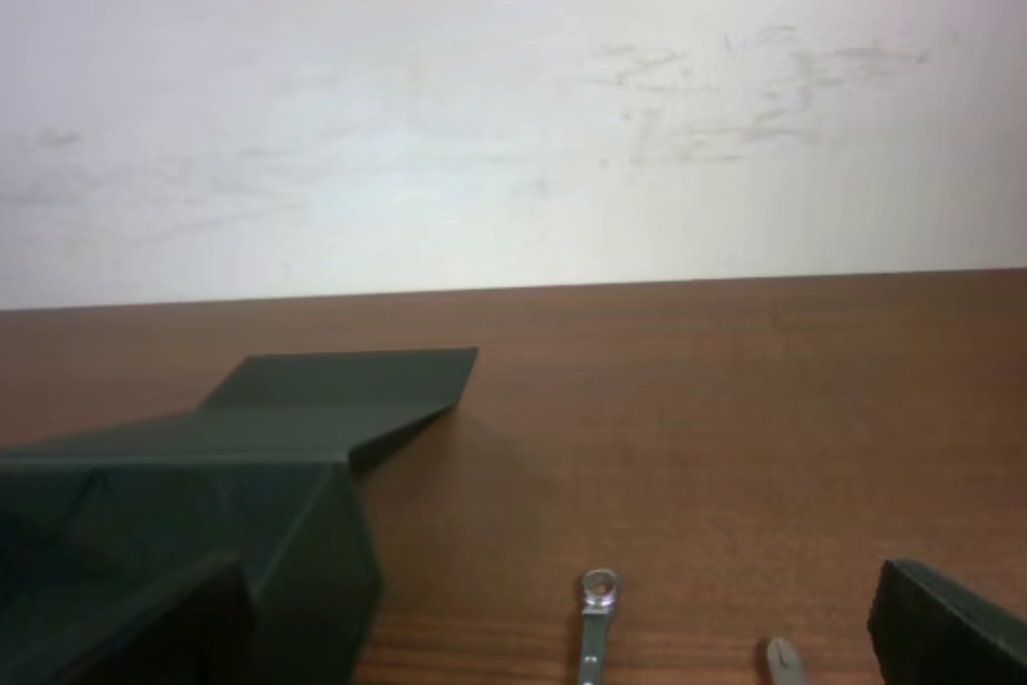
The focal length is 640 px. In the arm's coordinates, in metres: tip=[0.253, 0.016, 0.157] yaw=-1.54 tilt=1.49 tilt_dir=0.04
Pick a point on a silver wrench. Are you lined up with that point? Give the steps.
Silver wrench: pixel (592, 634)
Where the gripper would land if it went straight down: below the image
Error right in the image ≈ -0.001 m
Error up in the image ≈ 0.133 m
Image right, in the arm's axes = (cos(yaw), sin(yaw)) = (cos(-1.54), sin(-1.54)) = (0.031, -1.000)
Image up, in the arm's axes = (-sin(yaw), cos(yaw)) = (1.000, 0.031)
Move = error right × image right + error up × image up = -0.001 × (0.031, -1.000) + 0.133 × (1.000, 0.031) = (0.133, 0.005) m
New position = tip + move = (0.253, 0.016) + (0.133, 0.005) = (0.386, 0.021) m
Length of the move = √(0.133² + 0.005²) = 0.133 m
Lined up (within 0.02 m)? 0.133 ≥ 0.02, so no
